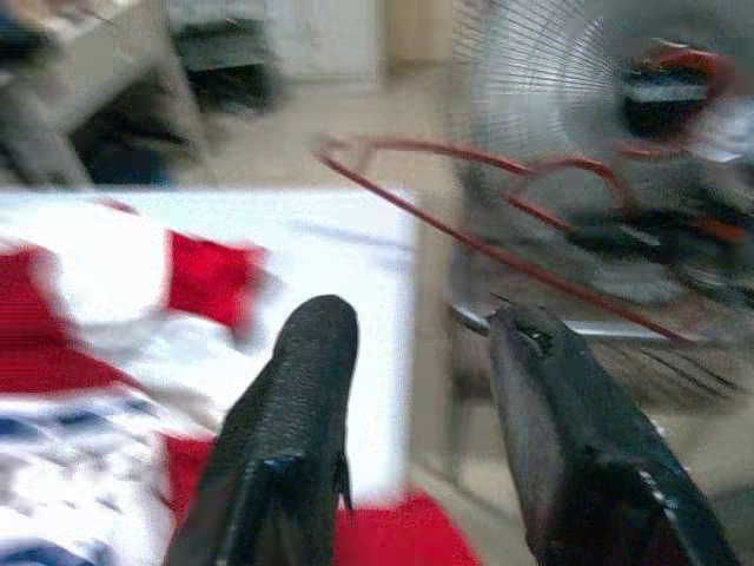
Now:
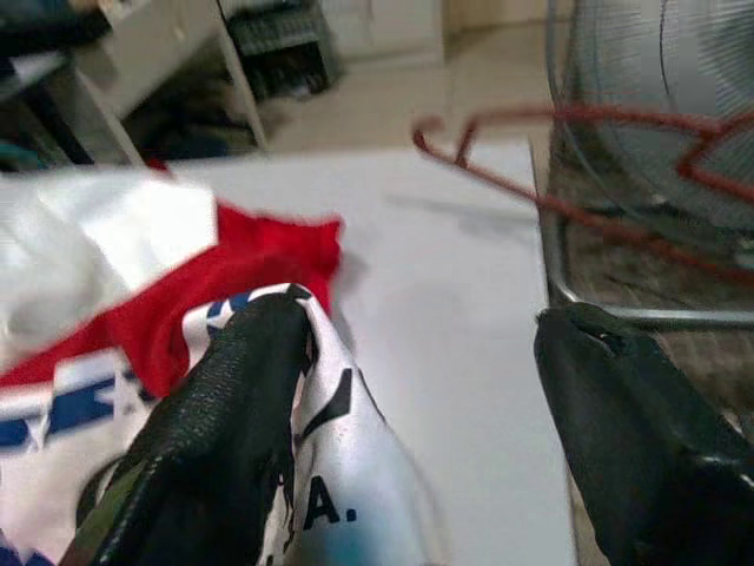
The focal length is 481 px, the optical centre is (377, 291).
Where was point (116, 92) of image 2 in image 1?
[61, 109]
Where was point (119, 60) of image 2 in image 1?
[66, 79]
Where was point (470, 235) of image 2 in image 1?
[367, 257]
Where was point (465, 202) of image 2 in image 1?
[366, 231]
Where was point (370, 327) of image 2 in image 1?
hidden
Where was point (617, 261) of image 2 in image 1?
[511, 281]
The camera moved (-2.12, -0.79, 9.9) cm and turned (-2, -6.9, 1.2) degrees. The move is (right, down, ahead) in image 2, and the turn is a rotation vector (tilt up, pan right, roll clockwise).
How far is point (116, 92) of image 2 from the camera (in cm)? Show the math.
Match in image 1: (61, 109)
Lens distortion: small
With the camera's turn undone = (61, 109) rotated by (2, 6.9, -1.2) degrees = (131, 108)
Parallax in y = 108 - 92 = 16 px
Pixels from centre = 108 - 291 = -183 px
Depth = (focal length * move down - pixels from centre * move ahead) / parallax = (481 * (-0.79) - (-183) * 9.9) / 16 = (-379.99 - (-1811.7)) / 16 = 1431.71 / 16 = 89.5 cm
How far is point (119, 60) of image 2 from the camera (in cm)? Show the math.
Match in image 1: (66, 79)
Lens distortion: small
With the camera's turn undone = (66, 79) rotated by (2, 6.9, -1.2) degrees = (134, 79)
Parallax in y = 79 - 60 = 19 px
Pixels from centre = 79 - 291 = -212 px
Depth = (focal length * move down - pixels from centre * move ahead) / parallax = (481 * (-0.79) - (-212) * 9.9) / 19 = (-379.99 - (-2098.8)) / 19 = 1718.81 / 19 = 90.5 cm
